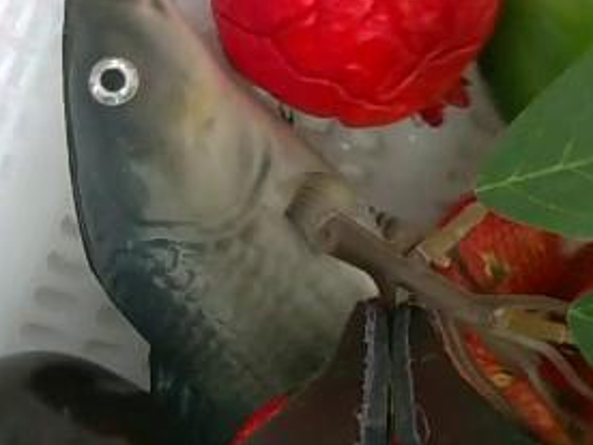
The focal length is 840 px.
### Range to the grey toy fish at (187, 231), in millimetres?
184 mm

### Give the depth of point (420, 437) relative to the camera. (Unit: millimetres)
84 mm

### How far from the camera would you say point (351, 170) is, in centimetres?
22.8 cm

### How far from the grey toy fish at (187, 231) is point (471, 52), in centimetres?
7.3 cm

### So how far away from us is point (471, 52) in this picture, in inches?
7.2 in

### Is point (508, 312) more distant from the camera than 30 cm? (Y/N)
N

